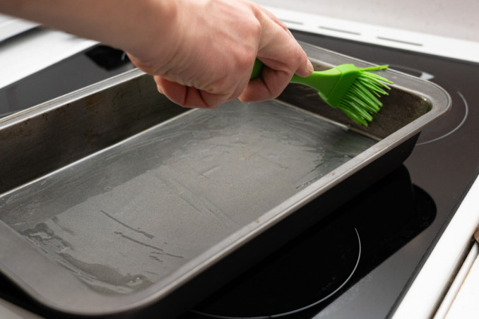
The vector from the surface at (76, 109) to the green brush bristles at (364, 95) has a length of 21 centimetres.
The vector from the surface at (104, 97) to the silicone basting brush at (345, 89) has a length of 18 centimetres.
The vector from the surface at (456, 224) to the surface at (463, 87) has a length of 18 centimetres.
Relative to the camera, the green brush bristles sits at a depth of 54 centimetres.
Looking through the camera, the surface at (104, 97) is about 53 centimetres away.
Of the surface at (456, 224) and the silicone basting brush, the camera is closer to the surface at (456, 224).
